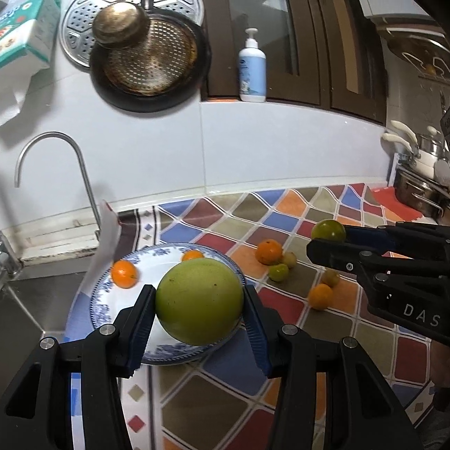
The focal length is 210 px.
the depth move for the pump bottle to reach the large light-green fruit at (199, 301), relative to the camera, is closer
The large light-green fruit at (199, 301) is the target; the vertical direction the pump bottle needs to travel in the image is down.
